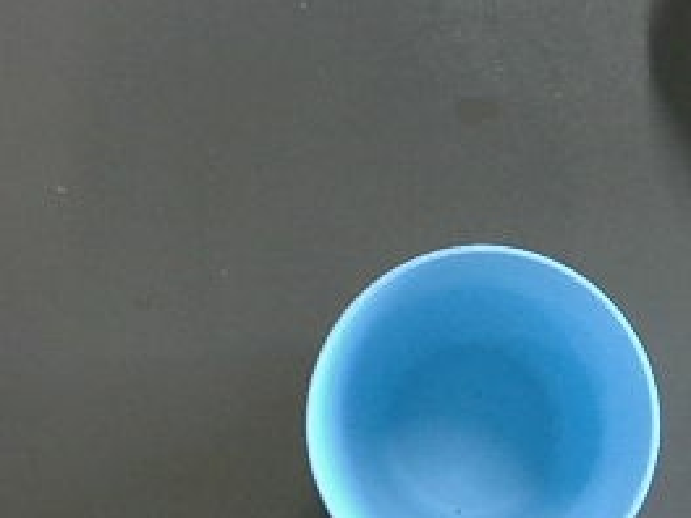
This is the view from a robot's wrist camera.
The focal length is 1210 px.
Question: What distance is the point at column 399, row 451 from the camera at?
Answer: The distance between the lens and the point at column 399, row 451 is 346mm.

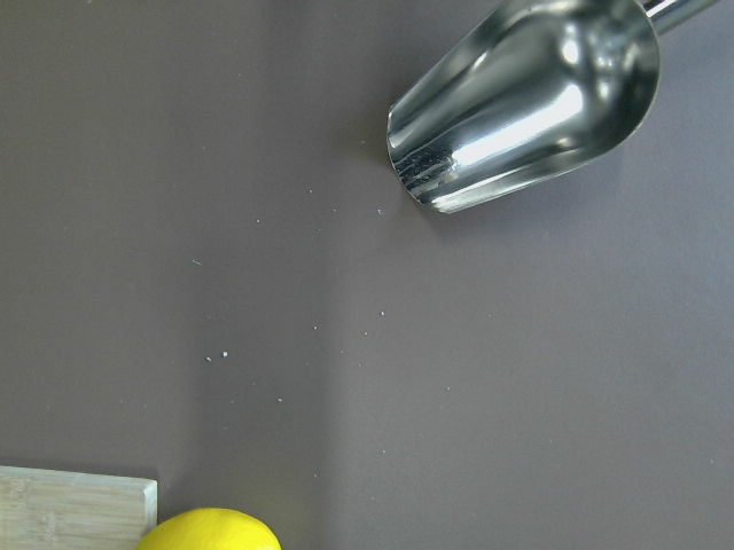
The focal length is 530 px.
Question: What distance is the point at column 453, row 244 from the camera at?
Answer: The distance between the lens and the point at column 453, row 244 is 328mm.

